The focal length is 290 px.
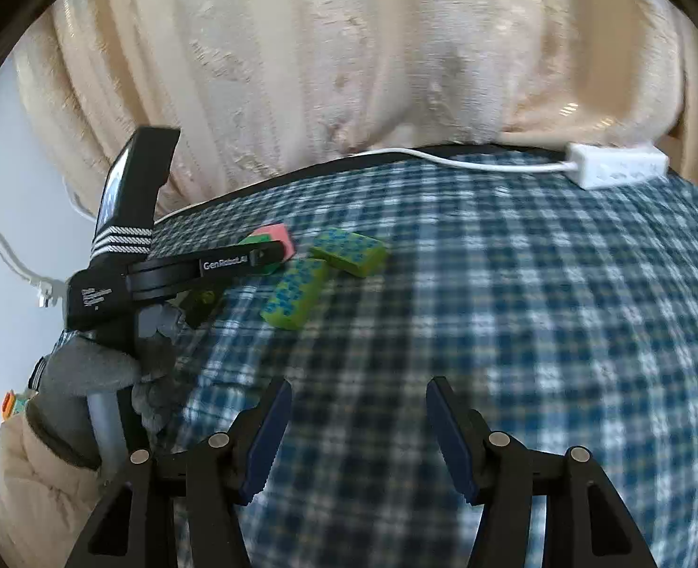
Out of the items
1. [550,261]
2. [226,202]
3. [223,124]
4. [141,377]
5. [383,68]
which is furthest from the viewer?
[226,202]

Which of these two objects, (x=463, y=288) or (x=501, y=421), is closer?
(x=501, y=421)

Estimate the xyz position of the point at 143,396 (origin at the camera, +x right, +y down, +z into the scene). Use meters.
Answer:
(-0.129, 0.066, 0.138)

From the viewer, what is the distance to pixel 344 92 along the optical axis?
0.32 m

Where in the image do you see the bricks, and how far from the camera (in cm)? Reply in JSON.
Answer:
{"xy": [350, 254], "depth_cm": 22.5}

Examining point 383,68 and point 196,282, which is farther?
point 383,68

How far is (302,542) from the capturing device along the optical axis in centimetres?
10.3

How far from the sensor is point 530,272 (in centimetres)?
17.8

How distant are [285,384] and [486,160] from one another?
0.34 metres

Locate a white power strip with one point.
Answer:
(615, 171)

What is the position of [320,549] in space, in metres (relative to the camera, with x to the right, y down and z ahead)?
(-0.016, 0.129, 0.098)

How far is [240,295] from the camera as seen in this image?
10.06 inches

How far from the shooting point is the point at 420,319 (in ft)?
0.59

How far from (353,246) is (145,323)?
0.16 metres

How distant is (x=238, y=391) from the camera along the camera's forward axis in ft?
0.59

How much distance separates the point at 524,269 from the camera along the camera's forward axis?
0.595 ft

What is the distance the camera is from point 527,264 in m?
0.18

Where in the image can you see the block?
(278,235)

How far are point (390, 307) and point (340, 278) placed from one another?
5.4 centimetres

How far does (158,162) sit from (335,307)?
0.15 m
